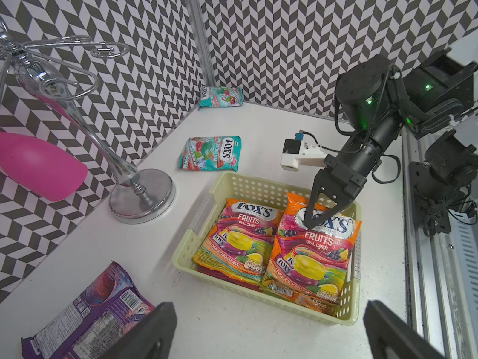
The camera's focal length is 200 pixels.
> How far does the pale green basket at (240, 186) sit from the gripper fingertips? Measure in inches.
14.2 in.
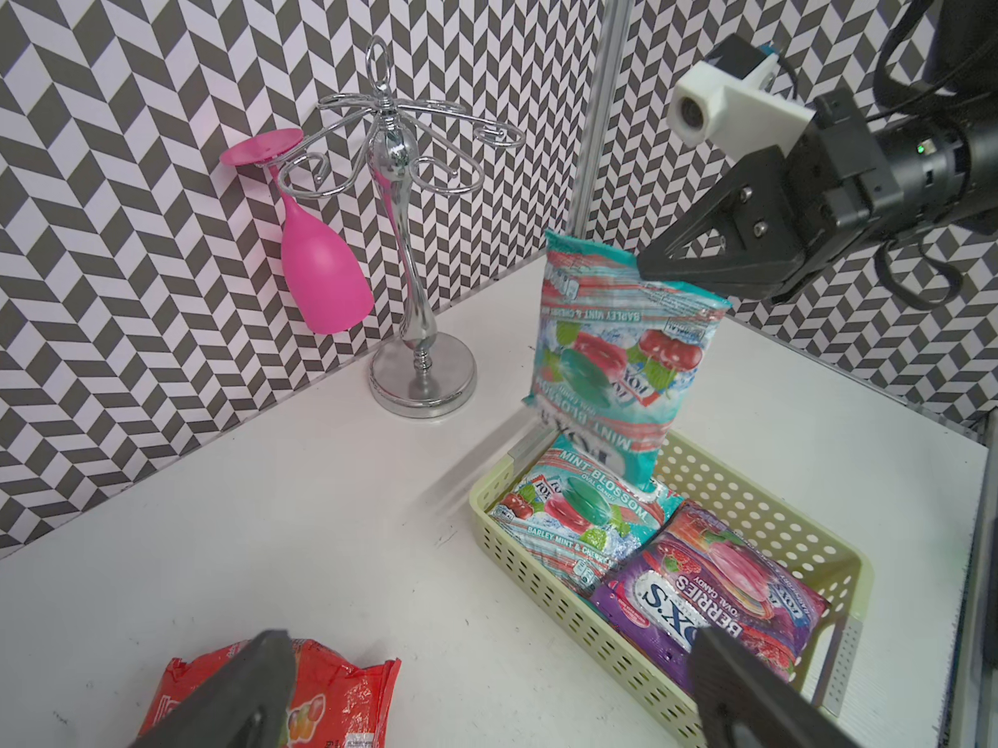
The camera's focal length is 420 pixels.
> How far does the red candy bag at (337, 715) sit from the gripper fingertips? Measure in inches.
11.1 in.
